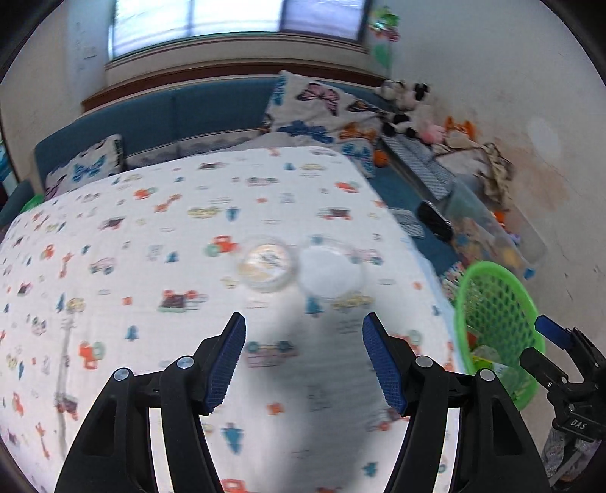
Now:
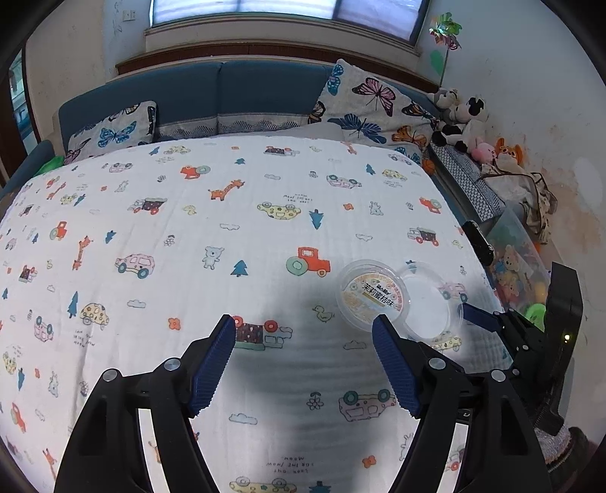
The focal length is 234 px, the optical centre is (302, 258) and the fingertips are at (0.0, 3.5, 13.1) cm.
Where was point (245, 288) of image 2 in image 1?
[176, 270]
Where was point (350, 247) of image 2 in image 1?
[259, 230]
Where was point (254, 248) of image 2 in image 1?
[183, 242]
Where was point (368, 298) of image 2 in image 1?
[261, 265]
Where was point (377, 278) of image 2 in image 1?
[271, 249]
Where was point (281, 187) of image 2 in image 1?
[208, 194]
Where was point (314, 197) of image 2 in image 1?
[234, 198]
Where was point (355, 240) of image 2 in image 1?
[264, 225]
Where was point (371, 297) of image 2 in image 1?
[264, 264]
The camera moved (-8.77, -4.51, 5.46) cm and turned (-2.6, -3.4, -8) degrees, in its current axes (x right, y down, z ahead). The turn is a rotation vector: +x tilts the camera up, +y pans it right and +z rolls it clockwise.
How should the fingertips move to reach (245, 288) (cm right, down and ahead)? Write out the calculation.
In image 1: (176, 270)
Lens distortion: too large to triangulate
Depth by eye: about 21.0 cm
Right of the camera = (x - centre x) * depth / focal length = (245 - 302) * 21.0 / 234 = -5.1 cm
Down from the camera = (y - centre y) * depth / focal length = (288 - 258) * 21.0 / 234 = 2.7 cm
Offset = (right, down, depth) - fingertips = (-5.1, 2.7, 21.0) - (0.0, 3.5, 13.1) = (-5.1, -0.8, 7.9) cm
Between the fingers? no
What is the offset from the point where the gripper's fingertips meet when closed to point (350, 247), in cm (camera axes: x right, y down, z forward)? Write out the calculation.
In image 1: (259, 230)
Lens distortion: small
Without the rotation = (259, 230) rotated by (2.6, 3.4, 8) degrees = (278, 215)
Parallax in x = 278 - 350 = -72 px
Pixels from centre = 278 - 302 = -24 px
Depth = (focal length * move right - pixels from centre * move ahead) / parallax = (234 * (-8.77) - (-24) * 5.46) / (-72) = (-2052.18 - (-131.04)) / (-72) = -1921.14 / (-72) = 26.7 cm
Right of the camera = (x - centre x) * depth / focal length = (350 - 302) * 26.7 / 234 = 5.5 cm
Down from the camera = (y - centre y) * depth / focal length = (247 - 258) * 26.7 / 234 = -1.3 cm
Offset = (right, down, depth) - fingertips = (5.5, -1.3, 26.7) - (0.0, 3.5, 13.1) = (5.5, -4.8, 13.6) cm
Between the fingers? no
